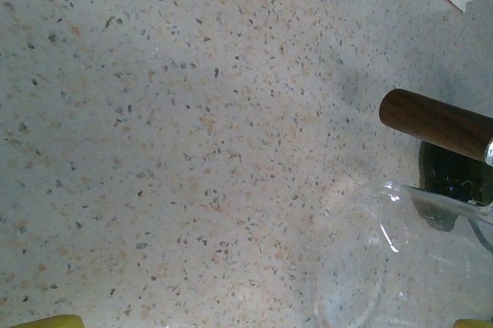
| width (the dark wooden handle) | 0.020 m |
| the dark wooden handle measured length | 0.060 m |
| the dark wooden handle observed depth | 0.178 m |
